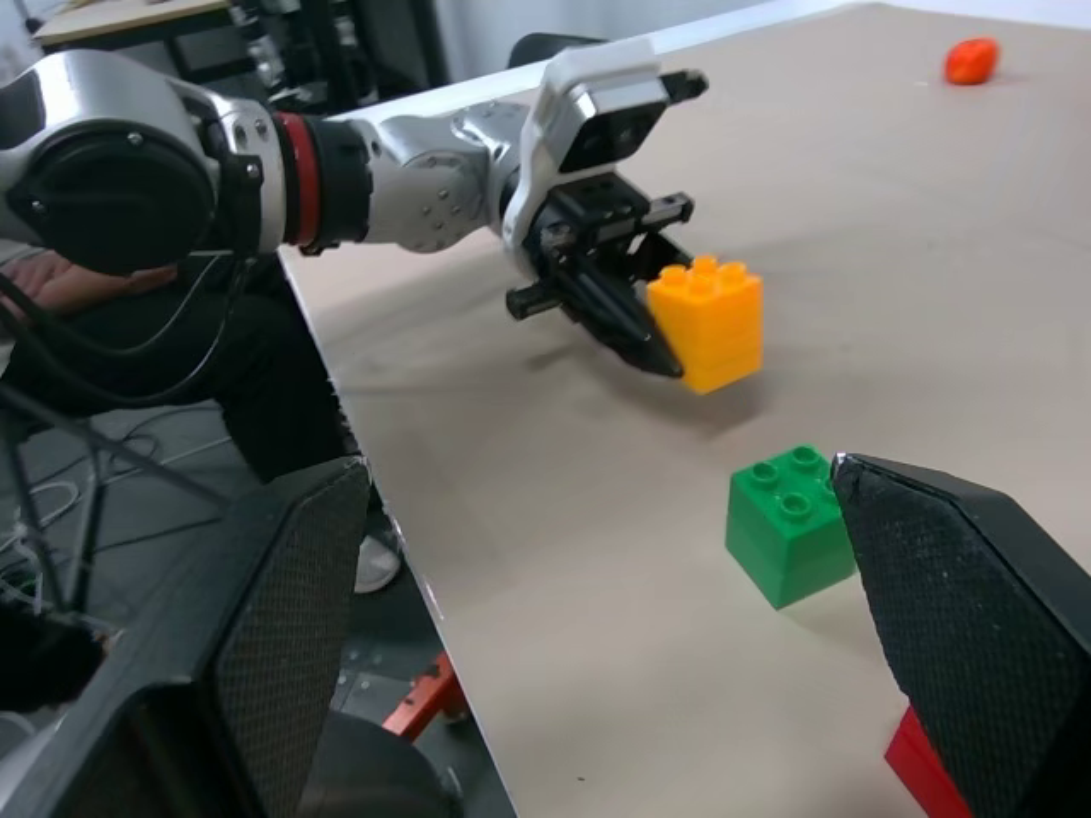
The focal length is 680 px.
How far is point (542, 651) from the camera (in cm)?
21.8
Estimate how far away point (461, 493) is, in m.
0.28
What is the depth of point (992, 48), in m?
0.52
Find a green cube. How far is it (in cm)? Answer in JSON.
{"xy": [786, 527], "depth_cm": 20.1}
